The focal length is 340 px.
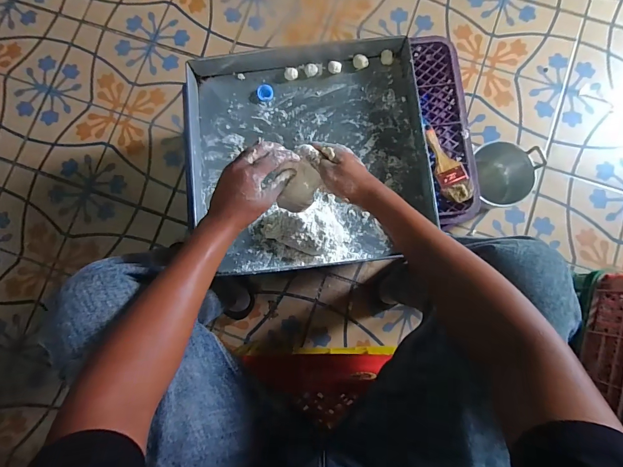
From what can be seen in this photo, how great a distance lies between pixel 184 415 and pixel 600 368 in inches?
32.57

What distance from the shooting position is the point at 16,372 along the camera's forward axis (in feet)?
3.191

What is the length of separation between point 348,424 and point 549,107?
106.1 centimetres

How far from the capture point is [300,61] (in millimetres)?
720

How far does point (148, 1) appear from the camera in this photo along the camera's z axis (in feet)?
3.484

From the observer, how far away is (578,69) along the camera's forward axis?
40.47 inches

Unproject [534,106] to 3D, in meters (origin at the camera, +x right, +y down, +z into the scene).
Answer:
(0.670, -0.382, 1.010)

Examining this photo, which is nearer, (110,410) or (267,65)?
(110,410)

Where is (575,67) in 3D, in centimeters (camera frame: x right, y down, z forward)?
(81.1, -50.9, 103.2)

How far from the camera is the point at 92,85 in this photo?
1031mm

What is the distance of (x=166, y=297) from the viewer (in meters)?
0.396

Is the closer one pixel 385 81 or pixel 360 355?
pixel 385 81

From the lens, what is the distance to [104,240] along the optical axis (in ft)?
3.143

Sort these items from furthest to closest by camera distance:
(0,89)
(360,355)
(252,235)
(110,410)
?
(0,89), (360,355), (252,235), (110,410)

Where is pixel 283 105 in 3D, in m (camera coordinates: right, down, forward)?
(-0.061, -0.274, 0.721)

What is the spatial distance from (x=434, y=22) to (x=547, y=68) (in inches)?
14.64

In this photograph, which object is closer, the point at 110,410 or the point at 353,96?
the point at 110,410

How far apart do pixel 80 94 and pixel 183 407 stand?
104.1cm

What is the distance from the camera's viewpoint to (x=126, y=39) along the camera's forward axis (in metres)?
1.042

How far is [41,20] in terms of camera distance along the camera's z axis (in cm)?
105.7

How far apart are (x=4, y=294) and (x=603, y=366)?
150.8cm

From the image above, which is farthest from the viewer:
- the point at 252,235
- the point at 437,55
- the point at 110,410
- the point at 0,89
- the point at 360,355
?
the point at 0,89

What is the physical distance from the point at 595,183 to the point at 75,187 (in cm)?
149.6
